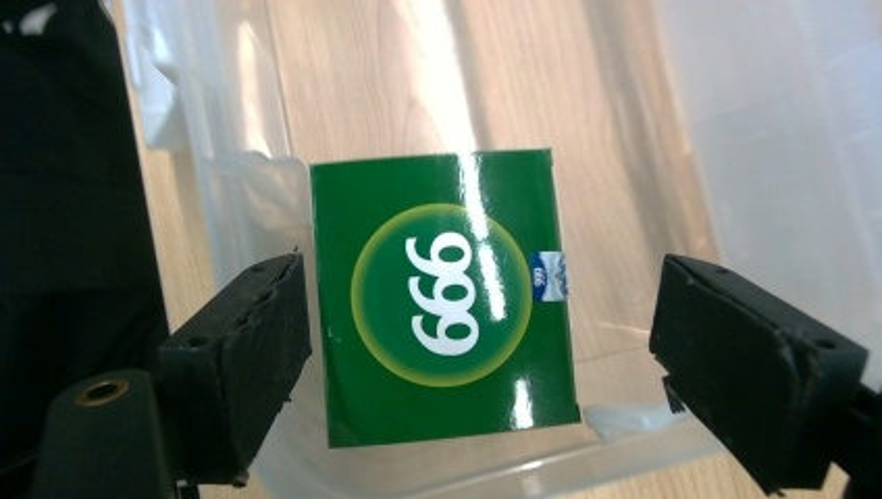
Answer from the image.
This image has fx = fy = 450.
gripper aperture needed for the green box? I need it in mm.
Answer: 70 mm
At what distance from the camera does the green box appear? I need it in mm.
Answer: 130 mm
